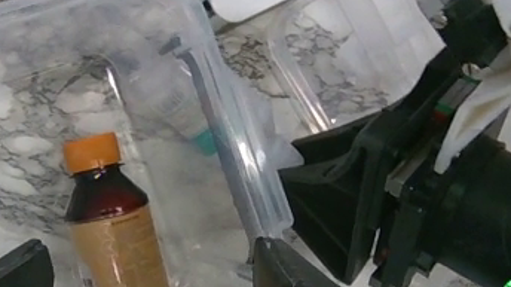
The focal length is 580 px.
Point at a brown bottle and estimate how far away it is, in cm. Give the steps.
Pixel: (109, 219)
Edges: (73, 243), (152, 222)
Apparent size = √((152 - 73)² + (243 - 222)²) = 82 px
Real size ≈ 4.0 cm
Depth = focal length · real size / apparent size = 580 · 4.0 / 82 = 28.3 cm
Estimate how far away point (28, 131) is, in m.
0.315
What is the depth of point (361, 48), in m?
0.380
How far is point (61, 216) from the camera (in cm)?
32.1
